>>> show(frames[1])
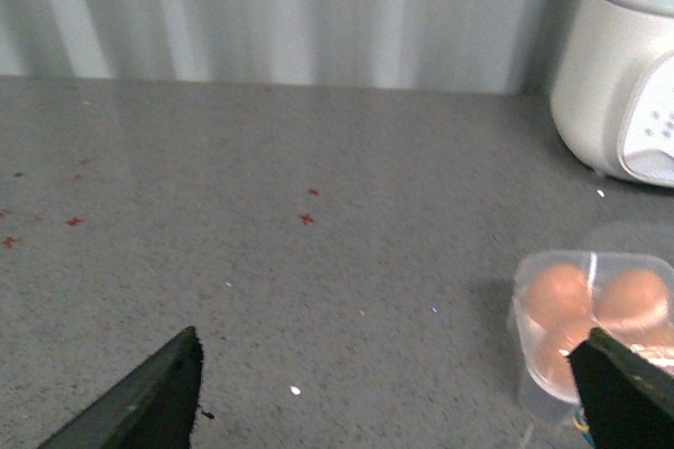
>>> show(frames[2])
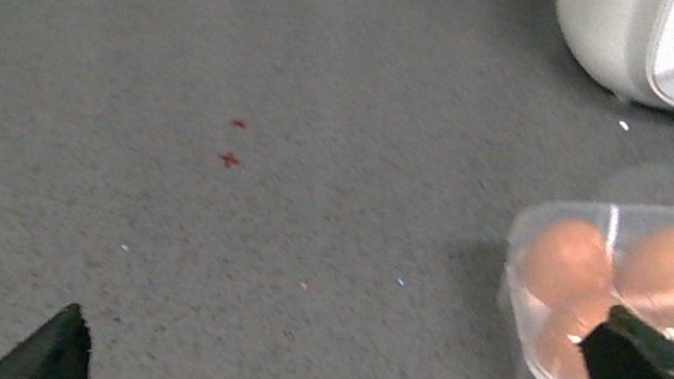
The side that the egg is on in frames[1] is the right.
